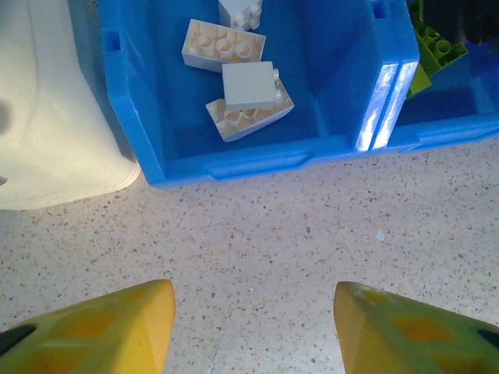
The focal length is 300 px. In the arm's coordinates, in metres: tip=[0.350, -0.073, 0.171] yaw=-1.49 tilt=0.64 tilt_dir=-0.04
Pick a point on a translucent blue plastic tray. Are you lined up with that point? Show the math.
Translucent blue plastic tray: at (235, 160)
Going straight down, the gripper lands at: (237, 259)
Gap right in the picture ≈ -0.004 m
Gap up in the picture ≈ 0.070 m
Picture right, in the arm's axes = (cos(yaw), sin(yaw)) = (cos(-1.49), sin(-1.49)) = (0.081, -0.997)
Picture up, in the arm's axes = (-sin(yaw), cos(yaw)) = (0.997, 0.081)
Move = gap right × picture right + gap up × picture up = -0.004 × (0.081, -0.997) + 0.070 × (0.997, 0.081) = (0.069, 0.010) m
Target = tip + move = (0.350, -0.073) + (0.069, 0.010) = (0.419, -0.063) m
Length of the move = √(0.069² + 0.010²) = 0.070 m
Lined up (within 0.02 m)? 0.070 ≥ 0.02, so no
